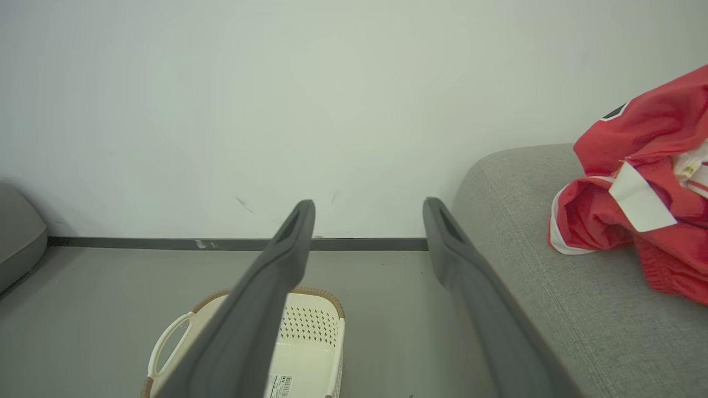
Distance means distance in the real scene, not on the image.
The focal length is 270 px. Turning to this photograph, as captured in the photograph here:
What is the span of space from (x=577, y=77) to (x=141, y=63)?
2.819 ft

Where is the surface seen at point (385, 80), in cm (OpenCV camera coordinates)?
(5.9, -22.5, 52.3)

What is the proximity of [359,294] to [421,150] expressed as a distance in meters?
0.376

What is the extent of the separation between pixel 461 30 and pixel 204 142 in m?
0.597

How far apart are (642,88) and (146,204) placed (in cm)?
120.5

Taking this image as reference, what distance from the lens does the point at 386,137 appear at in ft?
1.932

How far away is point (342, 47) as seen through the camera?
0.499 metres

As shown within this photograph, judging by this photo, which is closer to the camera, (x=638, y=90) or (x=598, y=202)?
(x=598, y=202)

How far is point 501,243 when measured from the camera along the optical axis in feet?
1.158

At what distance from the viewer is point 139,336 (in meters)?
0.631

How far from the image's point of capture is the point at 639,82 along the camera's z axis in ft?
1.520

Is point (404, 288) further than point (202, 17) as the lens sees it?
Yes

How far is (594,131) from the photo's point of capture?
274mm

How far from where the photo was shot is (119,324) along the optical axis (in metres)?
0.663

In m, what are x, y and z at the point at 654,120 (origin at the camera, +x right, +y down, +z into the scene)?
(0.267, -0.069, 0.231)

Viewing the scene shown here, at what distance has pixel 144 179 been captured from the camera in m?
0.741

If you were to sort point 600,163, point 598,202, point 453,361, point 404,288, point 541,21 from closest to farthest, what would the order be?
point 598,202
point 600,163
point 541,21
point 453,361
point 404,288
